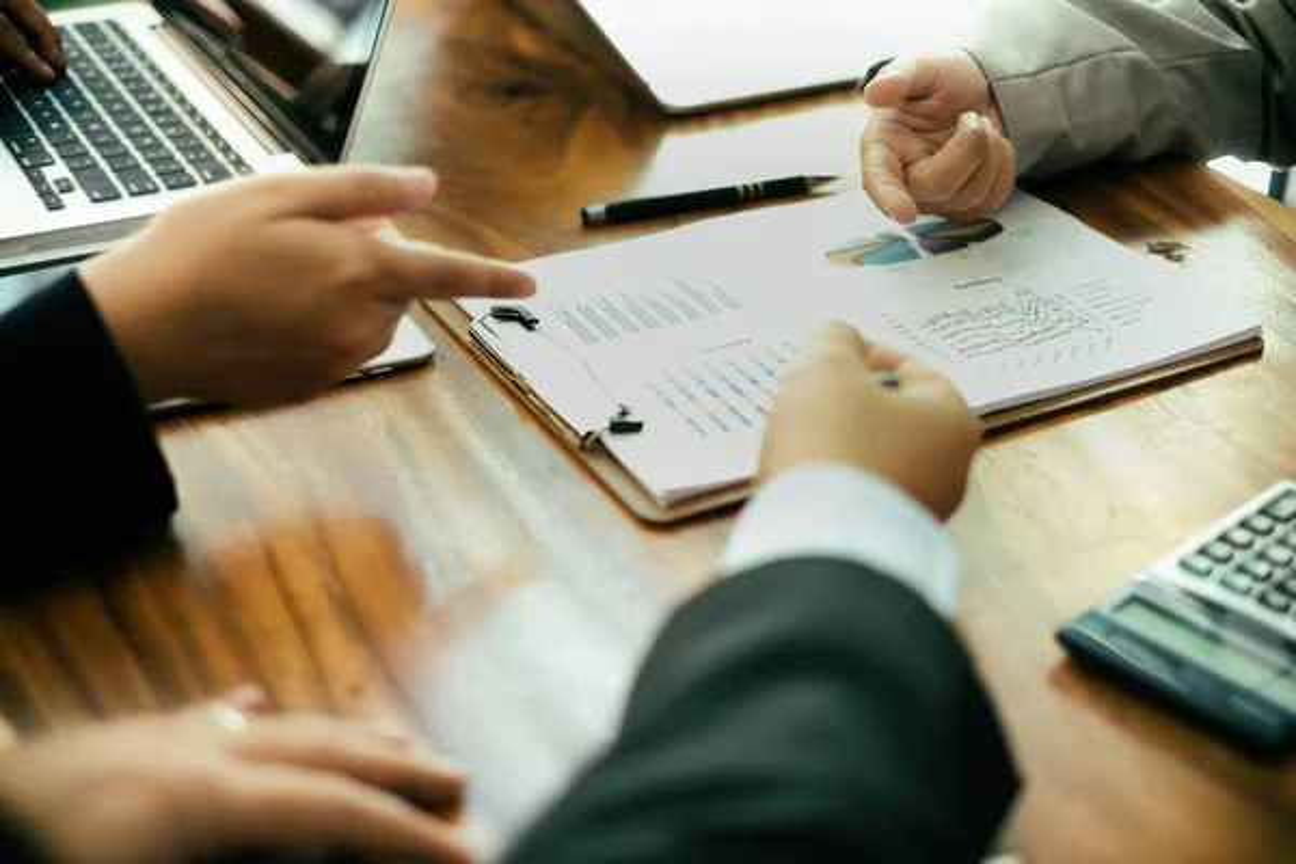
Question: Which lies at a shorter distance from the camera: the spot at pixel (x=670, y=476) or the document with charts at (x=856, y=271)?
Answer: The spot at pixel (x=670, y=476), it seems.

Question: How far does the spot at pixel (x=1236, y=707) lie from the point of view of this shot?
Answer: 67.5cm.

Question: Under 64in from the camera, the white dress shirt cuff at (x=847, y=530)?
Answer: yes

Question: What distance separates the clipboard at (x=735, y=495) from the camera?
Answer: The camera is 77.6cm from the clipboard at (x=735, y=495).

